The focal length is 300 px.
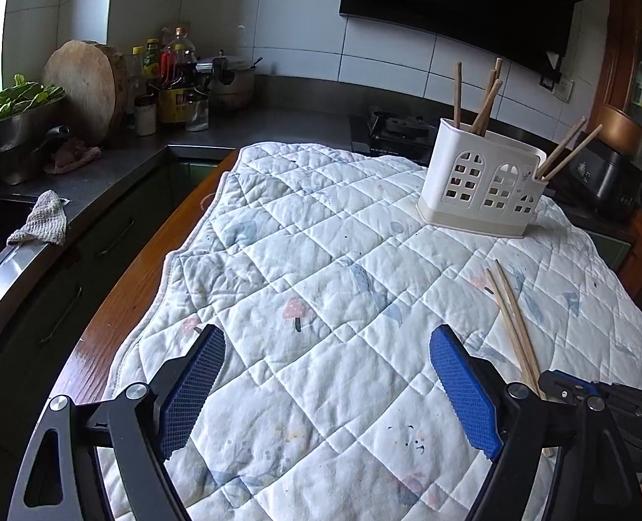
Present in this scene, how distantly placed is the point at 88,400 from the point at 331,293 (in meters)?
0.241

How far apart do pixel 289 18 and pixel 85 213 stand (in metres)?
0.945

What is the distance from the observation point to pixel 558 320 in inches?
11.06

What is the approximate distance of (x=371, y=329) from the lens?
25.7 centimetres

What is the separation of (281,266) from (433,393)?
0.188 metres

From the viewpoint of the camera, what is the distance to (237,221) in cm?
36.0

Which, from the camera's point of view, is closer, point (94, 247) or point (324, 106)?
point (94, 247)

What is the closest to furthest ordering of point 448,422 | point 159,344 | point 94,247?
point 448,422, point 159,344, point 94,247

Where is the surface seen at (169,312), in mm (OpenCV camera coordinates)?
(-134, 47, 242)

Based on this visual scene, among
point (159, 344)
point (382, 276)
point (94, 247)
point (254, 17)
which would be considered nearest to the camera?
point (159, 344)

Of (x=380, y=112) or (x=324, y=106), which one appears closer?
(x=380, y=112)

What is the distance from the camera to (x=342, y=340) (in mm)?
245

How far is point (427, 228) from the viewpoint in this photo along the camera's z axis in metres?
0.405

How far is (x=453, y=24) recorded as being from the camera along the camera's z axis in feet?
2.425

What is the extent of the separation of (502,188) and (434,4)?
848 millimetres

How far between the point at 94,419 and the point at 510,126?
138.5 cm

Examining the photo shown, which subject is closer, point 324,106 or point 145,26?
point 145,26

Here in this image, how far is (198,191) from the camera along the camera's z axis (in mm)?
432

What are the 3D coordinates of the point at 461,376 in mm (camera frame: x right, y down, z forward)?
(48, 40, 91)

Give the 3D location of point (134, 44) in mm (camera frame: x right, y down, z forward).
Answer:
(-586, -658, 628)

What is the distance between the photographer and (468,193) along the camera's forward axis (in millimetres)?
378

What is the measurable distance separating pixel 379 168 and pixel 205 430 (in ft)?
1.683

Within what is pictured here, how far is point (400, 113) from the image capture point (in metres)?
1.012
